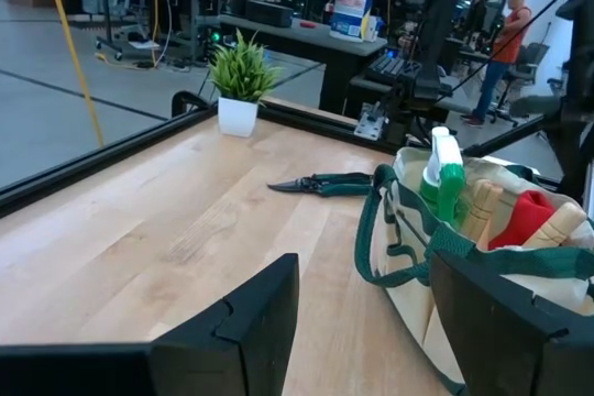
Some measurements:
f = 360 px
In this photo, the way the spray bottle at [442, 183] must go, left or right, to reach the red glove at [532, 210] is right.
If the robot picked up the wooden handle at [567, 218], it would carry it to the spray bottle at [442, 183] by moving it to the left in the frame.
